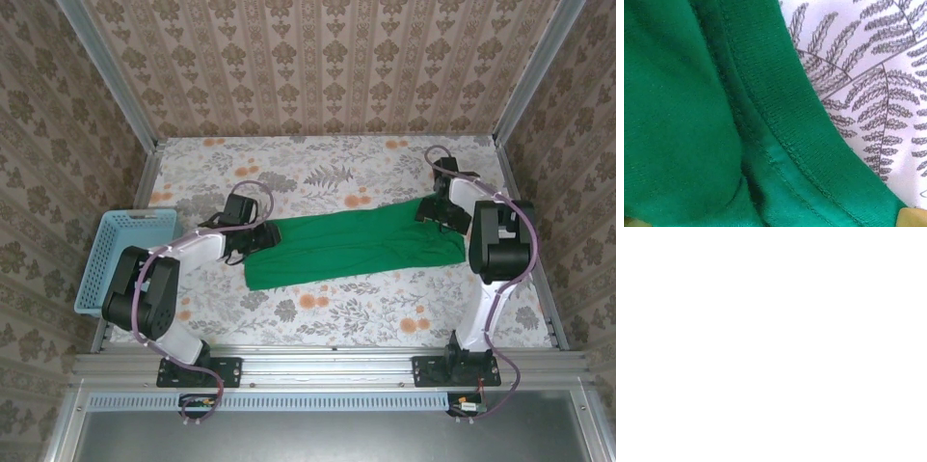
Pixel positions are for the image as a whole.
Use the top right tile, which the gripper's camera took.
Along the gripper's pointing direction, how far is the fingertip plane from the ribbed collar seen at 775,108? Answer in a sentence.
Along the tool axis, the ribbed collar seen at 775,108 sits beyond the tool tip by 0.9 centimetres.
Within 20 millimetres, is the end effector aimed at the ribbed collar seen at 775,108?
nope
